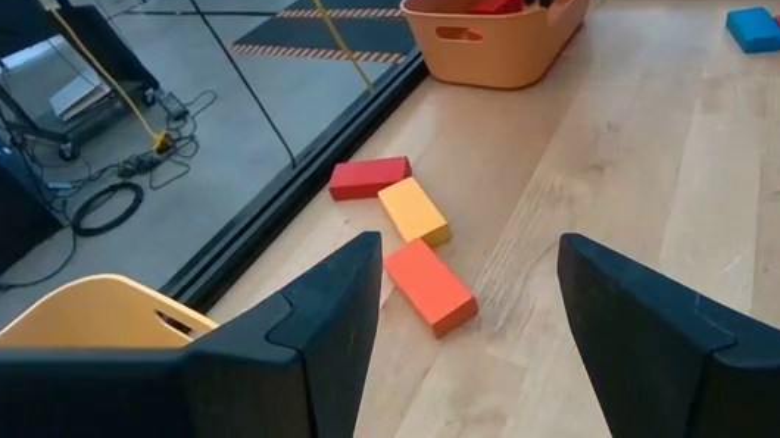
[request] Looking at this photo, which side of the orange block at (442, 299) holds the small light-blue block at (758, 34), left or right?
[reply] right
[request] Is the sign of range_to(the orange block at (442, 299)) minus range_to(the small light-blue block at (758, 34)) positive or negative?
[reply] negative
[request] If this shot were displayed unmirrored, unlike a selfie preview, is the small light-blue block at (758, 34) on the right or left of the orange block at (442, 299)?
[reply] right
[request] If the small light-blue block at (758, 34) and the orange block at (442, 299) swapped places, would the small light-blue block at (758, 34) look smaller to the camera afterward?
[reply] no
